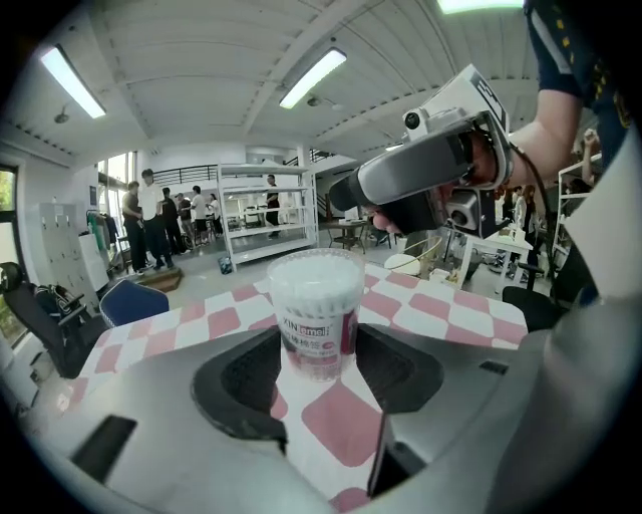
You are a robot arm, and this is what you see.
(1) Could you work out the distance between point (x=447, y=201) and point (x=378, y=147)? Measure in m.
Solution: approx 5.64 m
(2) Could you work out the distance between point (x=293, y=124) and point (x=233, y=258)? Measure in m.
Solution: approx 3.18 m
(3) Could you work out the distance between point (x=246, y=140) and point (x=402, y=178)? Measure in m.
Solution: approx 3.98 m
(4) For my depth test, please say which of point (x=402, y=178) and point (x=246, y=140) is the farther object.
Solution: It would be point (x=246, y=140).
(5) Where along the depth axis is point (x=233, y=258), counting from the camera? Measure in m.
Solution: Maybe 2.51 m.
